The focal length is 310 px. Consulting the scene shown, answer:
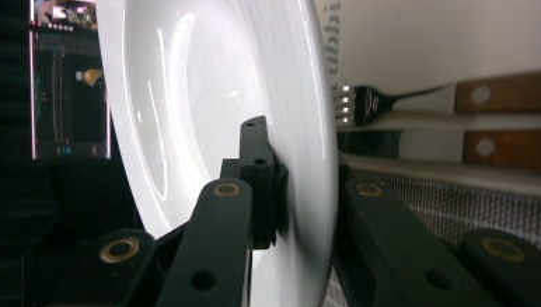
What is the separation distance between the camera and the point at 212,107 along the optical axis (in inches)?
7.70

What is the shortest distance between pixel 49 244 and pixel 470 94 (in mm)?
2002

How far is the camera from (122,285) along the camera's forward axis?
0.171 feet

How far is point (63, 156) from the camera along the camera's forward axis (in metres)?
1.667

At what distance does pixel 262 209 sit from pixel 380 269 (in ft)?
0.121

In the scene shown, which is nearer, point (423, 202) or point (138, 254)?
point (138, 254)

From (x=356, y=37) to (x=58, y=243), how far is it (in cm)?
194.4

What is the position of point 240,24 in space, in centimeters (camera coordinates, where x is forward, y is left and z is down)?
(15.6, 1.6, -6.6)

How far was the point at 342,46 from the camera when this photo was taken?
197 mm

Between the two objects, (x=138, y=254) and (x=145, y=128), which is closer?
(x=138, y=254)

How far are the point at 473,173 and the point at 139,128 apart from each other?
0.221 meters

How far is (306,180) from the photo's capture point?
7.9 centimetres

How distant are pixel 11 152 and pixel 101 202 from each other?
69.0cm

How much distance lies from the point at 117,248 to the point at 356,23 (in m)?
0.179

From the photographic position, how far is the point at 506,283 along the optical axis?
0.178 feet

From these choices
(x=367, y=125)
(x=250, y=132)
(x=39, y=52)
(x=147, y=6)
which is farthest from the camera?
(x=39, y=52)

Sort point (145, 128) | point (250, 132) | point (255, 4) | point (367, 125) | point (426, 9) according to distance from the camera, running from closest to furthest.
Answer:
point (255, 4), point (250, 132), point (426, 9), point (367, 125), point (145, 128)

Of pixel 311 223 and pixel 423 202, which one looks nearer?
pixel 311 223

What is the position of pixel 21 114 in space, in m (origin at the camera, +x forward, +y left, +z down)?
(1.847, 1.564, -0.247)

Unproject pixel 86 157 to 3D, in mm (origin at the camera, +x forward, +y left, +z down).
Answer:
(1704, 1059, 24)

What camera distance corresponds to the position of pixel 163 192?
23.6 cm

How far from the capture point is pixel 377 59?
0.560 feet

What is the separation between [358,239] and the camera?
70 mm
